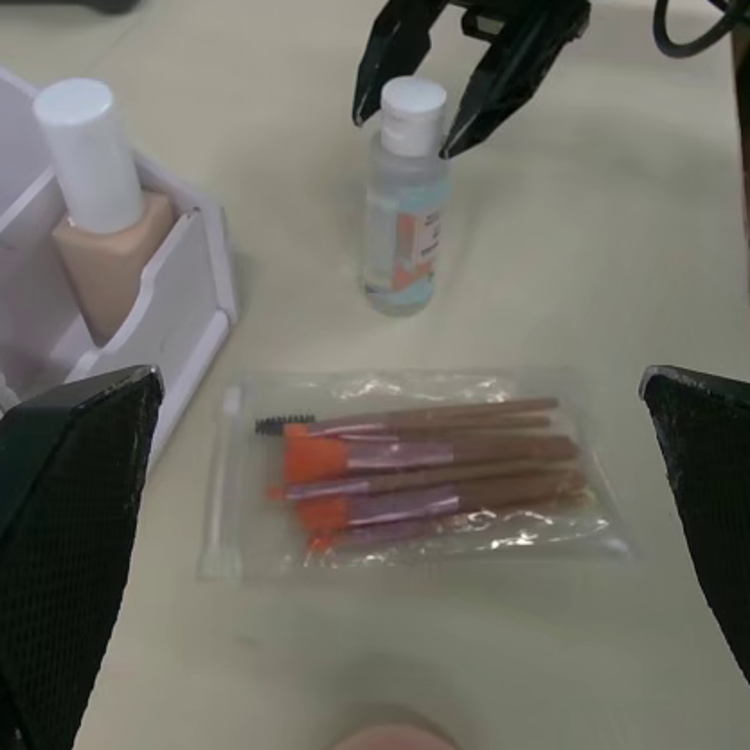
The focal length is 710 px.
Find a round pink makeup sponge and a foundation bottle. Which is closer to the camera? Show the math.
Round pink makeup sponge: at (380, 745), depth ≈ 20.0 cm
Foundation bottle: at (116, 223), depth ≈ 24.0 cm
Depths: 20.0 < 24.0
Closer: round pink makeup sponge
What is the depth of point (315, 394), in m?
0.293
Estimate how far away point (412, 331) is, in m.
0.315
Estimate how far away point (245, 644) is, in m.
0.230
